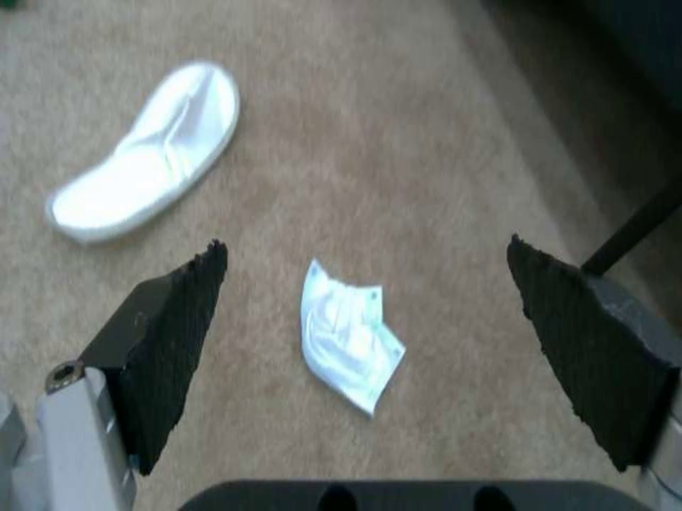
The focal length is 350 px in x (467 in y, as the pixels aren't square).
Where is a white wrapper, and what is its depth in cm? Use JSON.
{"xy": [349, 344], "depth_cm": 35.5}
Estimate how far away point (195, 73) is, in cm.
46.1
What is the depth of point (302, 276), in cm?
39.6
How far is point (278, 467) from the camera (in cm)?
30.0
